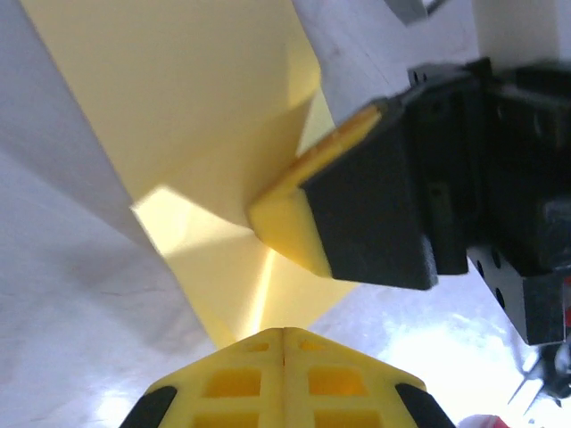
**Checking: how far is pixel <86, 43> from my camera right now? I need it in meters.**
0.109 meters, roughly.

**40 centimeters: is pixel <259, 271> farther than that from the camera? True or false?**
False

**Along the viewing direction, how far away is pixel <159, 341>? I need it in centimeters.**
Looks like 13.0 centimeters.

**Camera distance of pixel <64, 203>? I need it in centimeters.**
Maybe 11.0 centimeters.

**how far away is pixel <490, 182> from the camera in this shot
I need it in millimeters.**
Looks like 100 millimeters.

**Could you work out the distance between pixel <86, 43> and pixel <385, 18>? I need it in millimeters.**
I get 142 millimeters.

